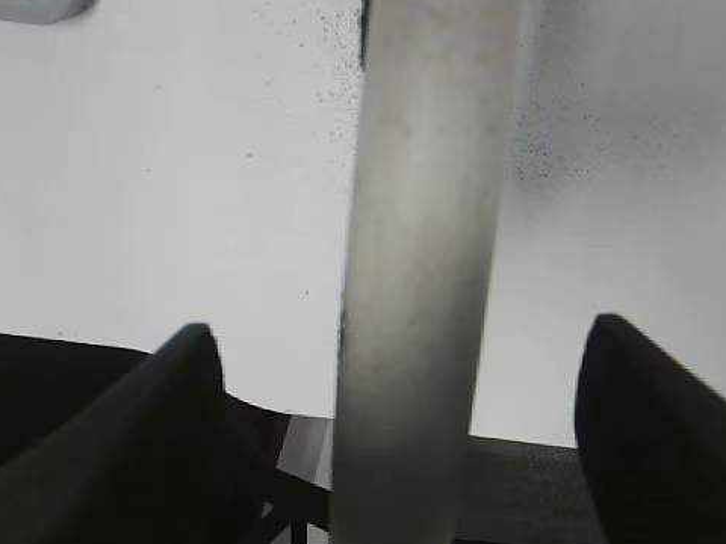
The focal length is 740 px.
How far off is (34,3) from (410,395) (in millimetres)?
181

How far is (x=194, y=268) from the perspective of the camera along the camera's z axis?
0.270 m

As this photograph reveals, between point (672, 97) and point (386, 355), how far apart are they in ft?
0.543

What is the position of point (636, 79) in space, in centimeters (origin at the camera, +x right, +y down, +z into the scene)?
(8.2, -5.8, 21.6)

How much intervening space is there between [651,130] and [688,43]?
1.12 inches

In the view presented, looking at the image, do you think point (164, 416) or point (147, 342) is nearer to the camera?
point (164, 416)

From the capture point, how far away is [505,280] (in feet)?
0.857

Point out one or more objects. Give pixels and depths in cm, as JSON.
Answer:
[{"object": "knife handle", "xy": [422, 222], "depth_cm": 8.7}]

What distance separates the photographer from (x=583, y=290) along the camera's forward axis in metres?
0.261

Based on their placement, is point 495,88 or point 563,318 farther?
point 563,318

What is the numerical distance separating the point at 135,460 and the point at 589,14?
0.582 ft

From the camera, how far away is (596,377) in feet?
0.356

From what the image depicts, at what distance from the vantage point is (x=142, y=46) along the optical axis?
0.741 ft

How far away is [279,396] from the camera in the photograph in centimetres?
30.1

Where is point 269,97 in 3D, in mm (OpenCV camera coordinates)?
(-29, -55, 231)

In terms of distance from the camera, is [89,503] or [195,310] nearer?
[89,503]

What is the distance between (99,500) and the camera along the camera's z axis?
0.260 feet

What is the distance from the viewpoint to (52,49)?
0.752 feet
